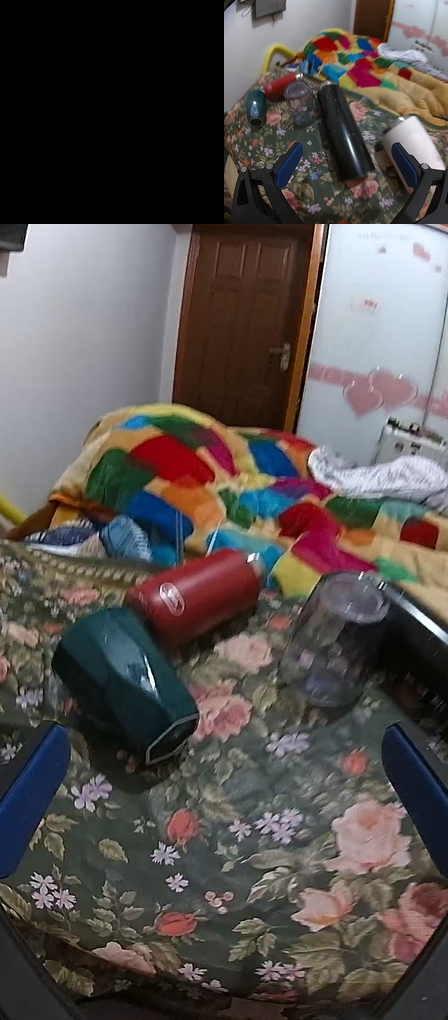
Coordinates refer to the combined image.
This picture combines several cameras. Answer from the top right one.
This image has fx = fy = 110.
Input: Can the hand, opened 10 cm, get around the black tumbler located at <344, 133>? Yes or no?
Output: yes
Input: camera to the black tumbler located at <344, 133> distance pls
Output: 16.3 cm
